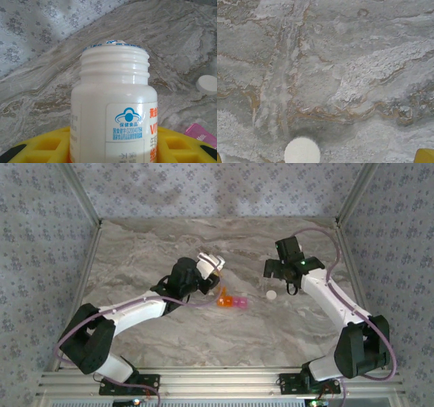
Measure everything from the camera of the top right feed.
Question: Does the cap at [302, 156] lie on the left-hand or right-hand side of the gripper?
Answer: Easy: left.

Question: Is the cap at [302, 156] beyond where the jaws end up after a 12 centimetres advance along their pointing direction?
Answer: Nope.

